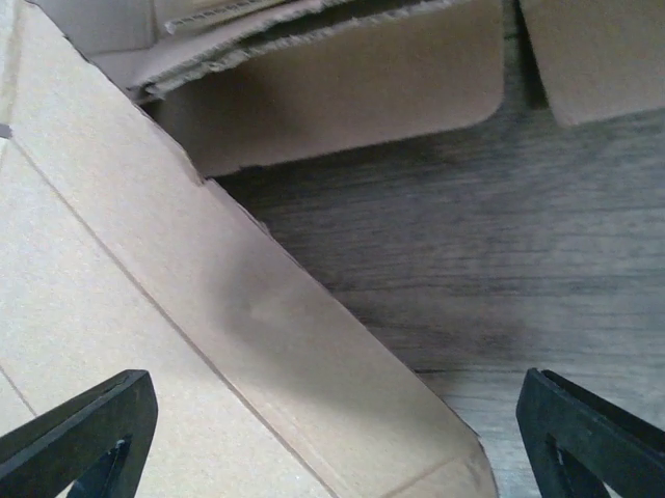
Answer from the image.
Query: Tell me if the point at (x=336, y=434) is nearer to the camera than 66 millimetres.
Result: no
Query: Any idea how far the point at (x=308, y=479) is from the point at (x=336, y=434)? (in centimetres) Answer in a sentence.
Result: The real-world distance between the point at (x=308, y=479) and the point at (x=336, y=434) is approximately 2.0 centimetres.
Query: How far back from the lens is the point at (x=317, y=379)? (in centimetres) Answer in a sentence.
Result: From where the picture was taken, the point at (x=317, y=379) is about 12.1 centimetres away.
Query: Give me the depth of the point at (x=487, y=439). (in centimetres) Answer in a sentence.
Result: In this image, the depth of the point at (x=487, y=439) is roughly 13.3 centimetres.
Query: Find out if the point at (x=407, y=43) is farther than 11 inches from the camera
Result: no
